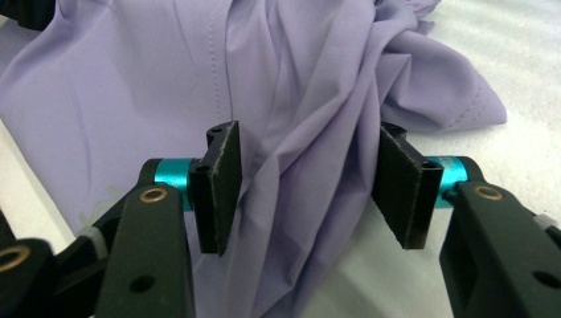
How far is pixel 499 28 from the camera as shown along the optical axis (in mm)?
125

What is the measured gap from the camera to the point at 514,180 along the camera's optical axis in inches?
3.81

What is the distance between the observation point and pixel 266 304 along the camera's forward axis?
0.084m

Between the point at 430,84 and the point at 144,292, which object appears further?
the point at 430,84

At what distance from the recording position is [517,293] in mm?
43

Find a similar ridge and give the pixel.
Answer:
[311, 133]

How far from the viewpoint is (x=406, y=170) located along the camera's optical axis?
0.071m

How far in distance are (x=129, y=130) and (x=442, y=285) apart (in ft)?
0.435

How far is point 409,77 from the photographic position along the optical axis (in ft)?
0.296

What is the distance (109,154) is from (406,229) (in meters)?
0.118

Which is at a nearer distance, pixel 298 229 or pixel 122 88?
pixel 298 229

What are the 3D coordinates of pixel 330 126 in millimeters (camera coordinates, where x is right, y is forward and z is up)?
(14, 80, 9)

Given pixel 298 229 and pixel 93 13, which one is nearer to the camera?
pixel 298 229

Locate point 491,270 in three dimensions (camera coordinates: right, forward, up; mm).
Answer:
(36, 49, -19)

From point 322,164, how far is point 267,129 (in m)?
0.028

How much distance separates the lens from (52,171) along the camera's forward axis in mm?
126

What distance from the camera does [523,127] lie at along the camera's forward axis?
104 millimetres

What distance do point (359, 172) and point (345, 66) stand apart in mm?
31
